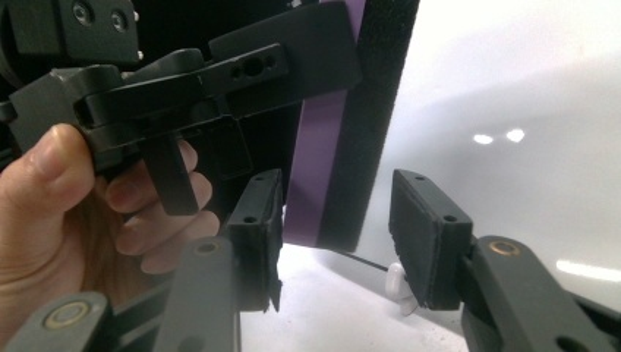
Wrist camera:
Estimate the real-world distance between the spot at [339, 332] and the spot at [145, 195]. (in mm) ~180 millimeters
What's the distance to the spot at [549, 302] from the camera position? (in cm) ~6.3 centimeters
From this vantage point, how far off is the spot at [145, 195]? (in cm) ~11.2 centimeters
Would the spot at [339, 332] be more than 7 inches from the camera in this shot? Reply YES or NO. YES
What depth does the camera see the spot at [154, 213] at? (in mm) ~119 millimeters
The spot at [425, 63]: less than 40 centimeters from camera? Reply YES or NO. YES
